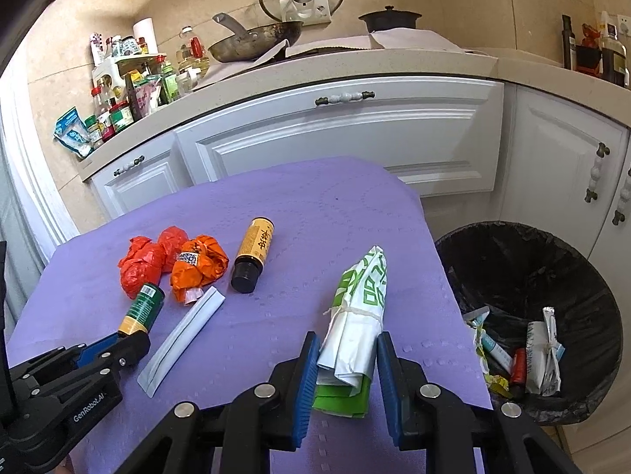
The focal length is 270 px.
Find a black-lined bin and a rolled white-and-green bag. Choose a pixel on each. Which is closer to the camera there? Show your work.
Black-lined bin: pixel (536, 263), depth ≈ 32.3 cm
Rolled white-and-green bag: pixel (362, 311), depth ≈ 12.4 cm
Compare the depths: 12.4 < 32.3
Closer: rolled white-and-green bag
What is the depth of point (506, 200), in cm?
63.5
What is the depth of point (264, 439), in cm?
6.1
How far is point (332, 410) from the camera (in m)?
0.109
